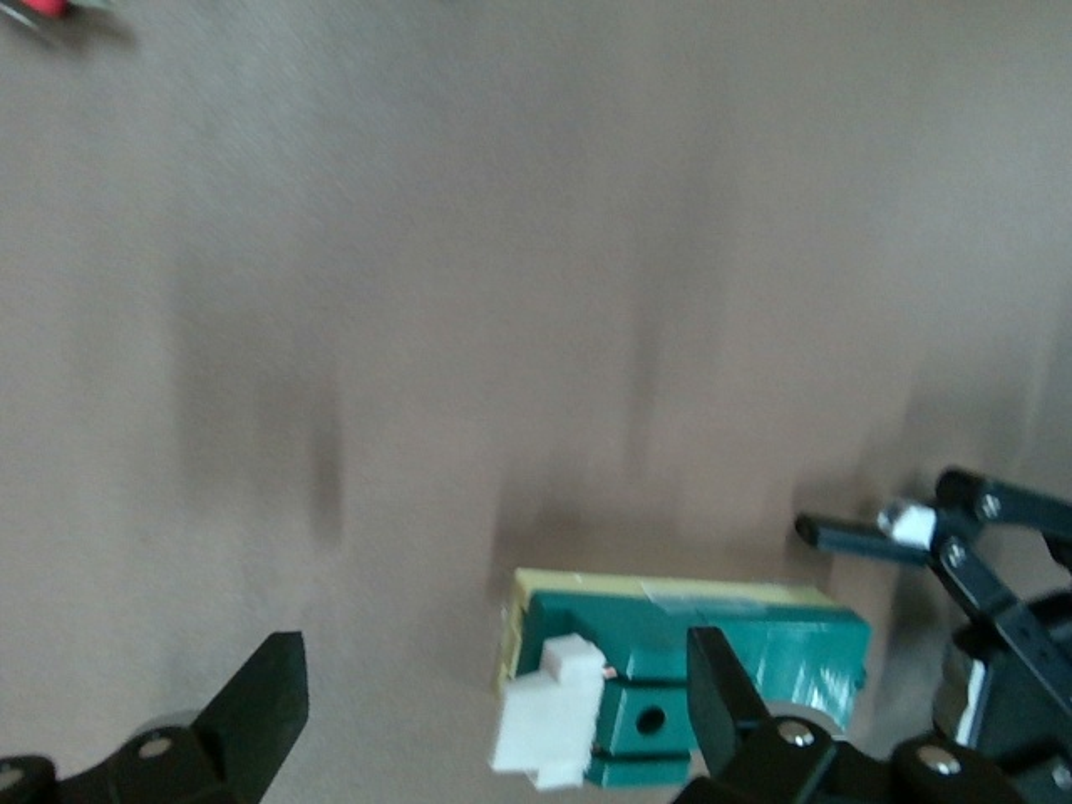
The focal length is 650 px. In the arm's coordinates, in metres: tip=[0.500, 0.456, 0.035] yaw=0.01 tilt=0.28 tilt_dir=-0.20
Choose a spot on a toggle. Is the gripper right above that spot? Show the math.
Toggle: at (545, 732)
Where the gripper would land: (469, 575)
Error right in the image ≈ 0.011 m
Error up in the image ≈ -0.025 m
Image right, in the arm's axes = (cos(yaw), sin(yaw)) = (cos(0.01), sin(0.01)) = (1.000, 0.010)
Image up, in the arm's axes = (-sin(yaw), cos(yaw)) = (-0.010, 1.000)
Move = error right × image right + error up × image up = 0.011 × (1.000, 0.010) + (-0.025) × (-0.010, 1.000) = (0.011, -0.025) m
Target = tip + move = (0.500, 0.456) + (0.011, -0.025) = (0.511, 0.431) m
Distance to move = √(0.011² + (-0.025)²) = 0.027 m
Lined up (within 0.02 m)? 0.027 ≥ 0.02, so no
